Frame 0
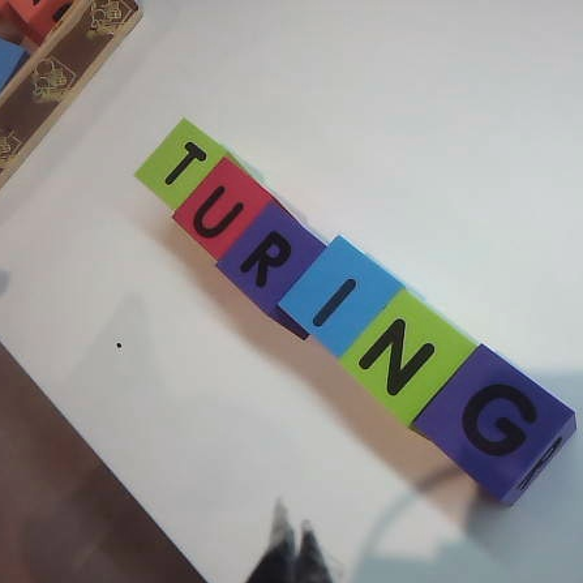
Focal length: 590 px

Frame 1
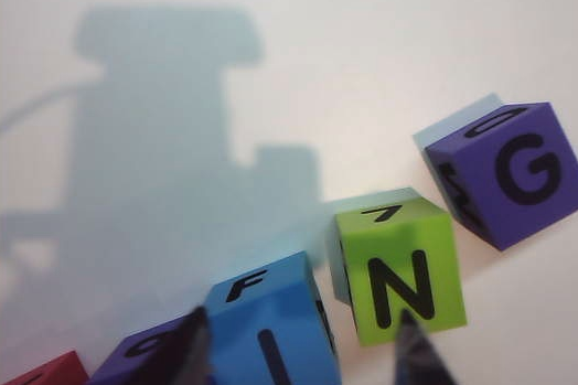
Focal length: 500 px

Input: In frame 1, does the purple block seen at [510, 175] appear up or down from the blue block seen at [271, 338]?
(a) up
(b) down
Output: (a)
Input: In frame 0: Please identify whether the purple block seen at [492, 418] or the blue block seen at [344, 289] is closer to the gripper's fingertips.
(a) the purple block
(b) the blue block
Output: (a)
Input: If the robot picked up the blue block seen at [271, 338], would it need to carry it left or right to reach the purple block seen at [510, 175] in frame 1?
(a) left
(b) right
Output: (b)
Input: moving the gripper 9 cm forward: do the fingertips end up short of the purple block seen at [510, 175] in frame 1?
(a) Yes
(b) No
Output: (a)
